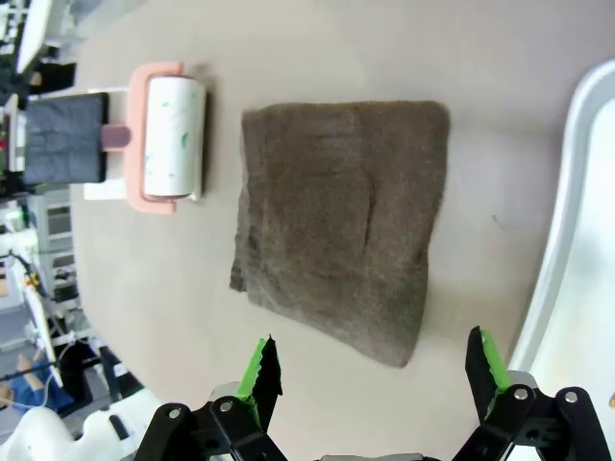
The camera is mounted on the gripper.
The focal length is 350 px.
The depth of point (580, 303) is 149 millimetres.
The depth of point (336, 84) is 221 millimetres.
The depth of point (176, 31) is 320 millimetres.
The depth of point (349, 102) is 217 millimetres.
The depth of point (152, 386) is 496 millimetres.
